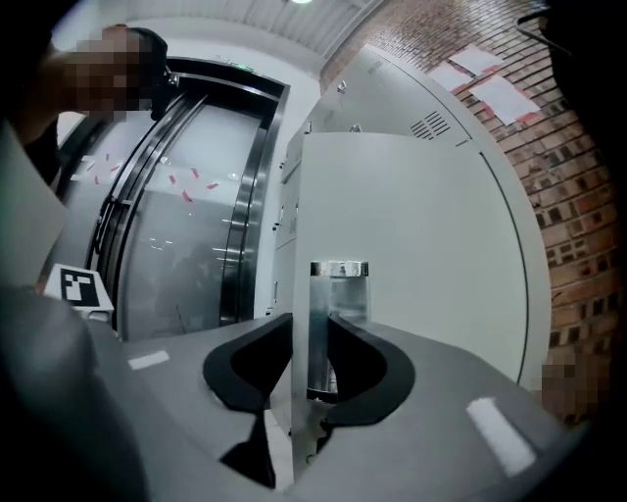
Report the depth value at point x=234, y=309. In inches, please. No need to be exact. 31 in
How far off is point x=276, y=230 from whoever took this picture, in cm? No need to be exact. 82 cm
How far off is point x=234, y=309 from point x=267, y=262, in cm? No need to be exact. 36 cm
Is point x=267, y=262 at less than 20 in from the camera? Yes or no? no
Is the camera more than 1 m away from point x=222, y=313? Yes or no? no
